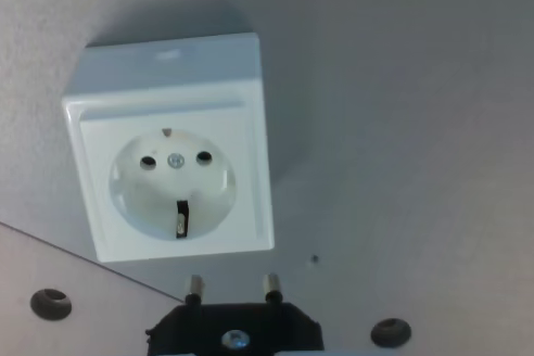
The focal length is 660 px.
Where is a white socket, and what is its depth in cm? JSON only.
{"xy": [166, 114], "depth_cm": 19.7}
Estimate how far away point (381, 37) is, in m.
0.23
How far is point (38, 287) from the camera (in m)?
0.29
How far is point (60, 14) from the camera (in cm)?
23.3
